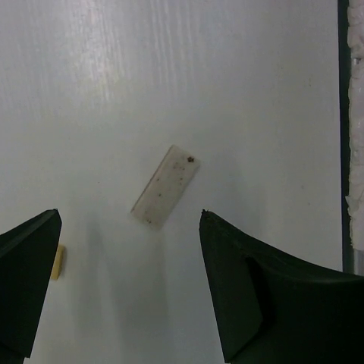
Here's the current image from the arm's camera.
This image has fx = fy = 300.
Prompt: From where this photo was taken, how far away is the speckled beige eraser at (164, 186)?
[A] 12.8 cm [B] 47.0 cm [C] 19.8 cm [D] 30.5 cm
Response: C

Prompt: Length of the speckled beige eraser at (164, 186)?
[A] 7.8 cm [B] 5.6 cm [C] 11.0 cm
Response: B

Prompt: Would the speckled beige eraser at (164, 186) make it through a 1.2 cm-wide passage?
[A] No [B] Yes
Response: A

